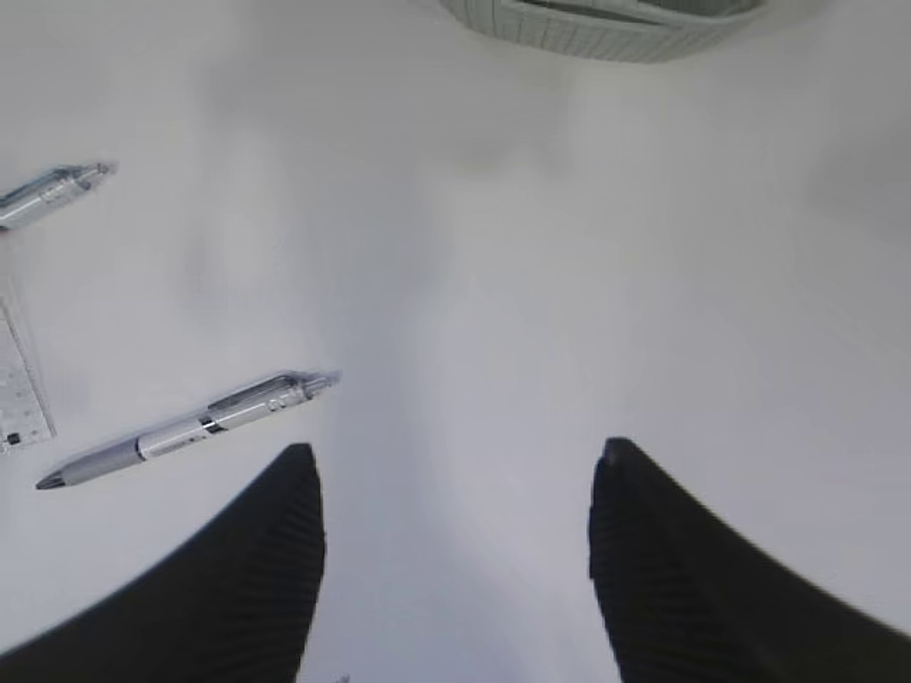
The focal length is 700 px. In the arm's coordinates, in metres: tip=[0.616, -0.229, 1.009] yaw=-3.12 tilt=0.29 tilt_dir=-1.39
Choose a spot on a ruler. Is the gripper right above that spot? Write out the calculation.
Ruler: at (23, 416)
Where the gripper would land: (464, 305)
Gap right in the picture ≈ -0.215 m
Gap up in the picture ≈ -0.054 m
Picture right, in the arm's axes = (cos(yaw), sin(yaw)) = (cos(-3.12), sin(-3.12)) = (-1.000, -0.022)
Picture up, in the arm's axes = (-sin(yaw), cos(yaw)) = (0.022, -1.000)
Move = gap right × picture right + gap up × picture up = -0.215 × (-1.000, -0.022) + (-0.054) × (0.022, -1.000) = (0.214, 0.059) m
New position = tip + move = (0.616, -0.229) + (0.214, 0.059) = (0.830, -0.170) m
Length of the move = √(0.214² + 0.059²) = 0.222 m
Lined up (within 0.02 m)? 0.222 ≥ 0.02, so no
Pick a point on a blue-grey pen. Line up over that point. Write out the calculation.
Blue-grey pen: at (289, 390)
Where the gripper would land: (464, 305)
Gap right in the picture ≈ -0.083 m
Gap up in the picture ≈ -0.040 m
Picture right, in the arm's axes = (cos(yaw), sin(yaw)) = (cos(-3.12), sin(-3.12)) = (-1.000, -0.022)
Picture up, in the arm's axes = (-sin(yaw), cos(yaw)) = (0.022, -1.000)
Move = gap right × picture right + gap up × picture up = -0.083 × (-1.000, -0.022) + (-0.040) × (0.022, -1.000) = (0.082, 0.042) m
New position = tip + move = (0.616, -0.229) + (0.082, 0.042) = (0.698, -0.187) m
Length of the move = √(0.082² + 0.042²) = 0.092 m
Already lined up (within 0.02 m)? 0.092 ≥ 0.02, so no
